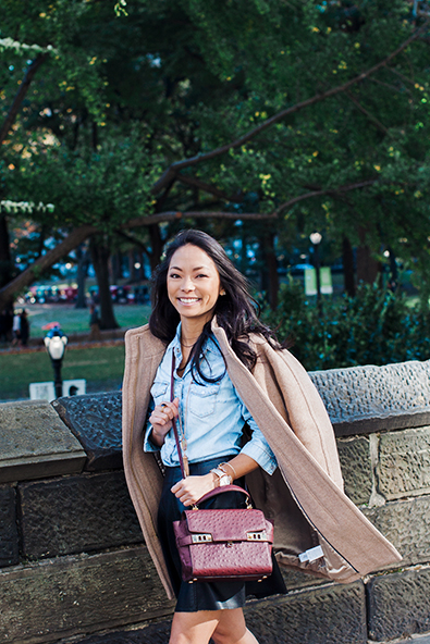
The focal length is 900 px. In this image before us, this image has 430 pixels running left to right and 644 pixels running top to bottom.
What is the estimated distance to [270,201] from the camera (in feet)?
50.9

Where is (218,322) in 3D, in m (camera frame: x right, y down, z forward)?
(0.01, 0.00, 3.29)

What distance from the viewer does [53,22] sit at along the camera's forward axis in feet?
38.6

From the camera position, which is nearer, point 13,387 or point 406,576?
point 406,576

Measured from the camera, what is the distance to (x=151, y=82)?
823 inches

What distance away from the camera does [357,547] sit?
311 centimetres

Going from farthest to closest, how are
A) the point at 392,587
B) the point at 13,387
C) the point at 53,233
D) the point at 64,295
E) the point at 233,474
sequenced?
1. the point at 64,295
2. the point at 53,233
3. the point at 13,387
4. the point at 392,587
5. the point at 233,474

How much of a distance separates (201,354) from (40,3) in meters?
9.70

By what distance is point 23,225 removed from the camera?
4223 centimetres

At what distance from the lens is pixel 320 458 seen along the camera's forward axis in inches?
125

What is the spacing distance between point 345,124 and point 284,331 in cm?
856

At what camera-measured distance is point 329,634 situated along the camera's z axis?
167 inches

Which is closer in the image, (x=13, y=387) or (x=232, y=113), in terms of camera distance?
(x=232, y=113)

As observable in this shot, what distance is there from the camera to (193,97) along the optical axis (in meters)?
28.6

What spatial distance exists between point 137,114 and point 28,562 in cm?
2363

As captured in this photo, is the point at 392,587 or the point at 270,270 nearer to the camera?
the point at 392,587

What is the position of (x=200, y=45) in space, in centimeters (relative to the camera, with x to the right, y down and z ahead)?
(-23, -439, 1457)

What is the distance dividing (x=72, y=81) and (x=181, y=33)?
445 cm

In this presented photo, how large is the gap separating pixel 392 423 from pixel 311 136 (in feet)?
37.3

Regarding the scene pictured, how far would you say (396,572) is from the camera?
4430 millimetres

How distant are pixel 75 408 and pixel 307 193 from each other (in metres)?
11.8

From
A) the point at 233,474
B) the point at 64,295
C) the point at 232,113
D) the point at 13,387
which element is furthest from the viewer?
the point at 64,295

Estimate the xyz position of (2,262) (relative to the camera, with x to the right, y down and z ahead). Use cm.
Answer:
(-759, -211, 3228)
